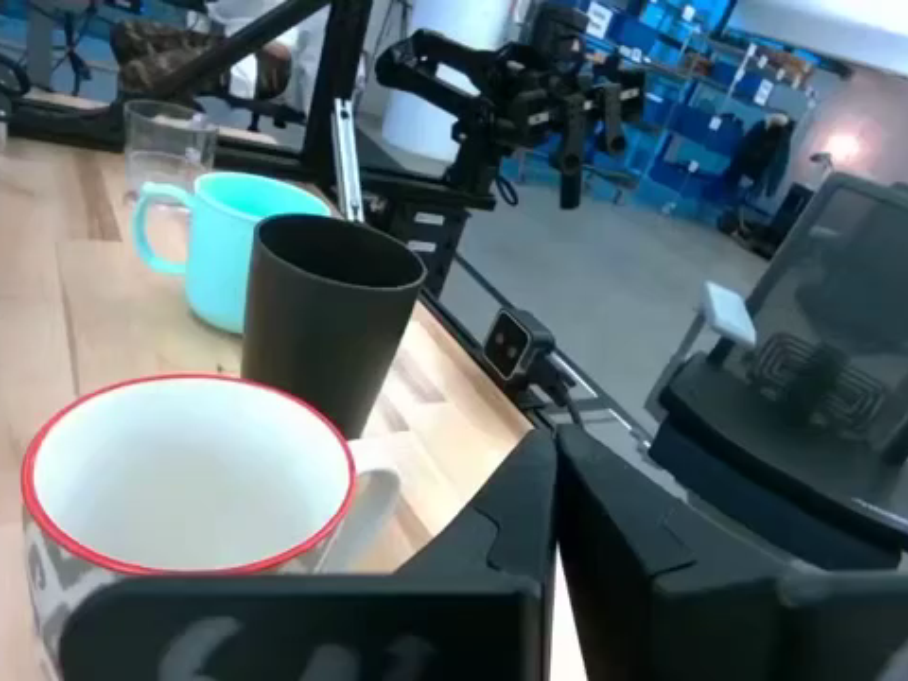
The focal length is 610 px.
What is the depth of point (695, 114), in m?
4.237
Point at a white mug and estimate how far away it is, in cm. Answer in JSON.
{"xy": [171, 466], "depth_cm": 19.3}
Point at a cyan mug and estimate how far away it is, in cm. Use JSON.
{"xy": [216, 216], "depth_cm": 37.9}
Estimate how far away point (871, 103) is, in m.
3.763
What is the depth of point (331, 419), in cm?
29.0
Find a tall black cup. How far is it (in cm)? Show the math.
Pixel: (309, 347)
Opposite edges: (249, 288), (396, 347)
Apparent size = √((396 − 249)² + (347 − 288)²) = 158 px
True size ≈ 6.8 cm
Distance from the camera = focal length × true size ÷ apparent size = 610 × 6.8 ÷ 158 = 26.3 cm
